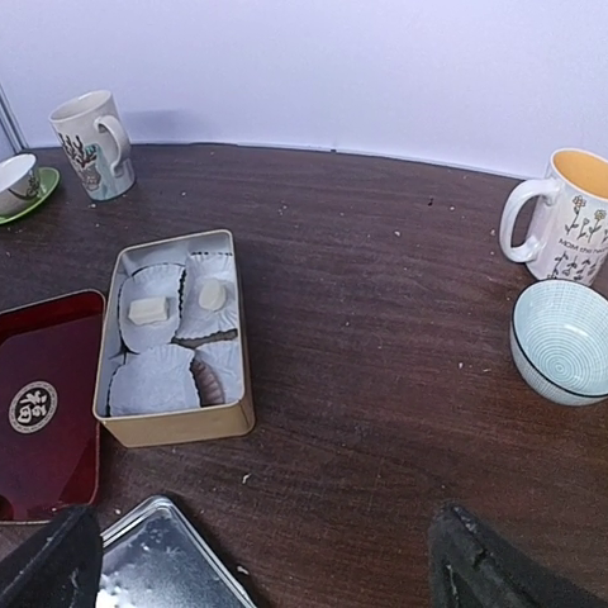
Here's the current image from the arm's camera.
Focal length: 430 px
Horizontal side of the red tray located at <28, 421> where the fingertips appear: right
To line up with the pale blue bowl located at <571, 338>, the gripper should sidestep right.
